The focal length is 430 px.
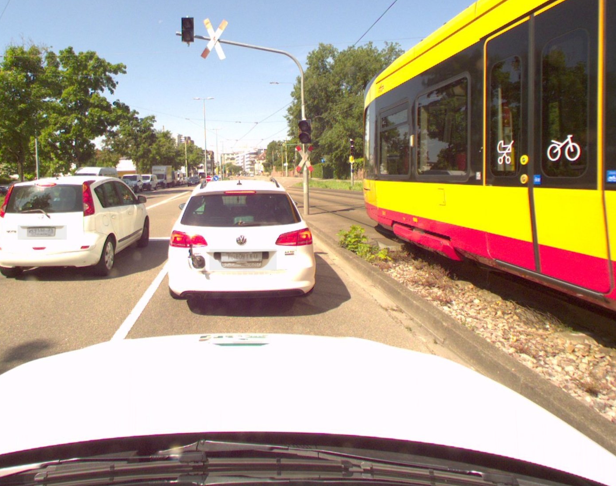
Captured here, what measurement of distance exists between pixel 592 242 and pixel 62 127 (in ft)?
125

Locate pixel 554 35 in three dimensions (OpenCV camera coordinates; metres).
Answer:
(2.05, -1.76, 3.85)

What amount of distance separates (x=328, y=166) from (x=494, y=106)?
61.5 meters

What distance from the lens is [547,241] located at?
14.0ft

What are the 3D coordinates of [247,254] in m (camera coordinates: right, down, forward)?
(-0.67, 0.11, 4.57)

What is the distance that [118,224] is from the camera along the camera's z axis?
6.69m

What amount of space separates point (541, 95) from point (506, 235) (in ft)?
4.65

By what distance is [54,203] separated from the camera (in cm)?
582

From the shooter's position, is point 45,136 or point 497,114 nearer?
point 497,114

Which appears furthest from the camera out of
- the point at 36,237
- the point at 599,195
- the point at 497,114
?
the point at 36,237

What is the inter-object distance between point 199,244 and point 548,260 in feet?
10.8

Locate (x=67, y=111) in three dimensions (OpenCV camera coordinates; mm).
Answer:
(-19123, -10184, 30182)

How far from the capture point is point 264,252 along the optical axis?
4.48 m

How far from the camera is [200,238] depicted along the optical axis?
452 centimetres

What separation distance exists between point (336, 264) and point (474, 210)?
2.61 meters

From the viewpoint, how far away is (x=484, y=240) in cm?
527

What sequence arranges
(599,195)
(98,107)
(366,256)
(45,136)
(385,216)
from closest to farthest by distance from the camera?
1. (599,195)
2. (366,256)
3. (385,216)
4. (45,136)
5. (98,107)

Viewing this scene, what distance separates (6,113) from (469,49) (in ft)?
76.7

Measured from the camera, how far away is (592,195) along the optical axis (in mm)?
3701

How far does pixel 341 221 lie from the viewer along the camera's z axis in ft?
39.5

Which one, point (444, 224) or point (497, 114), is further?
point (444, 224)

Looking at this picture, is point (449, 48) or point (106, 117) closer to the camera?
point (449, 48)

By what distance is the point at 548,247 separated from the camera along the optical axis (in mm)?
4268
